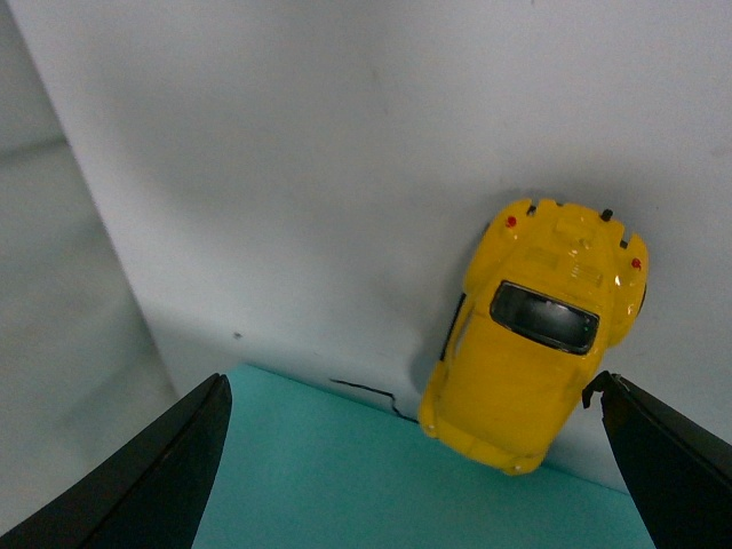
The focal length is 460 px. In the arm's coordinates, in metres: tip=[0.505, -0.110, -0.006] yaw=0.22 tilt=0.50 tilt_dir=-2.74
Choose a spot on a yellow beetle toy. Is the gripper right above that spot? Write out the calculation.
Yellow beetle toy: pixel (538, 337)
Where the gripper would land: (457, 295)
Gap right in the image ≈ 0.023 m
Gap up in the image ≈ 0.002 m
Image right, in the arm's axes = (cos(yaw), sin(yaw)) = (cos(0.22), sin(0.22)) = (0.976, 0.218)
Image up, in the arm's axes = (-sin(yaw), cos(yaw)) = (-0.218, 0.976)
Move = gap right × image right + gap up × image up = 0.023 × (0.976, 0.218) + 0.002 × (-0.218, 0.976) = (0.022, 0.007) m
Target = tip + move = (0.505, -0.110) + (0.022, 0.007) = (0.527, -0.103) m
Distance to move = √(0.022² + 0.007²) = 0.023 m
Lined up (within 0.02 m)? 0.023 ≥ 0.02, so no
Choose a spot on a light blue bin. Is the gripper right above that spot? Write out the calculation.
Light blue bin: pixel (378, 480)
Where the gripper would land: (457, 295)
Gap right in the image ≈ -0.015 m
Gap up in the image ≈ -0.087 m
Image right, in the arm's axes = (cos(yaw), sin(yaw)) = (cos(0.22), sin(0.22)) = (0.976, 0.218)
Image up, in the arm's axes = (-sin(yaw), cos(yaw)) = (-0.218, 0.976)
Move = gap right × image right + gap up × image up = -0.015 × (0.976, 0.218) + (-0.087) × (-0.218, 0.976) = (0.004, -0.088) m
Target = tip + move = (0.505, -0.110) + (0.004, -0.088) = (0.509, -0.198) m
Distance to move = √(0.004² + (-0.088)²) = 0.088 m
Lined up (within 0.02 m)? 0.088 ≥ 0.02, so no
